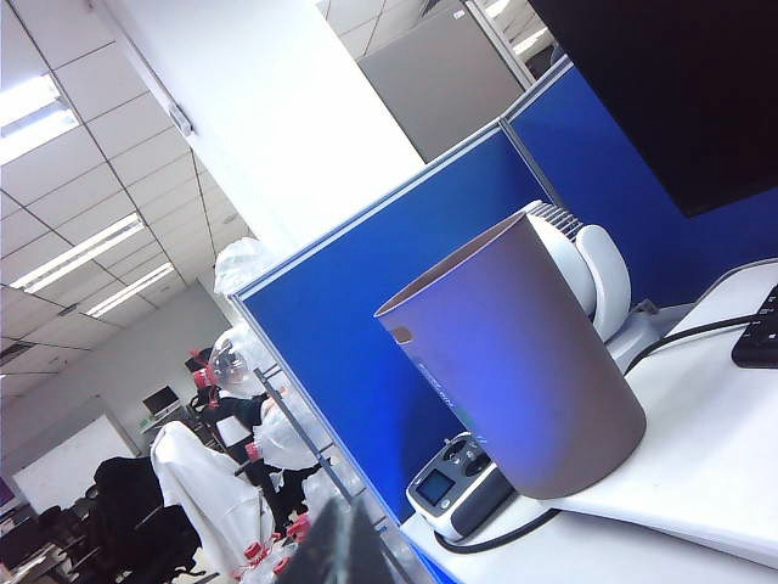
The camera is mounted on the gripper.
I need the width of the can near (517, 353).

Approximately 16.5 cm.

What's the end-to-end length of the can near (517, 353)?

Approximately 29.8 cm.

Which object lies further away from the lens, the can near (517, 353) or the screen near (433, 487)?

The screen.

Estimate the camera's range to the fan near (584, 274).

Approximately 78.8 cm.

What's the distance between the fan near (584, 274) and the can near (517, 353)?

Approximately 31.8 cm.

